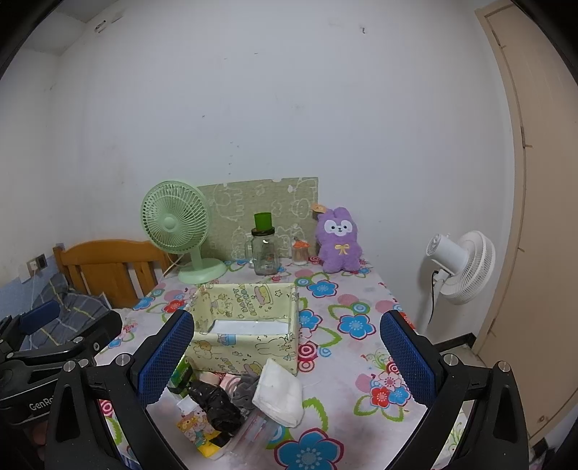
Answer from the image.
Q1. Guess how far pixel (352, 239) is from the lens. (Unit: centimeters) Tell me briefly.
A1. Pixel (352, 239) appears at a camera distance of 67.3 centimeters.

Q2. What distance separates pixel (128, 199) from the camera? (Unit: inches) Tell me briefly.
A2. Seen from the camera, pixel (128, 199) lies at a depth of 29.0 inches.

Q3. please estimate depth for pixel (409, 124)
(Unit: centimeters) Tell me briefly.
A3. Pixel (409, 124) has a depth from the camera of 64.1 centimeters.

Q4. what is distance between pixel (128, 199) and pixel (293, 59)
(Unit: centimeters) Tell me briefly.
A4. A straight line from pixel (128, 199) to pixel (293, 59) would be 83.6 centimeters long.

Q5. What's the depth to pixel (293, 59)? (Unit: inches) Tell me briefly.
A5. The estimated depth of pixel (293, 59) from the camera is 22.5 inches.

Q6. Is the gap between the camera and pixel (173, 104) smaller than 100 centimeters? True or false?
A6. True.

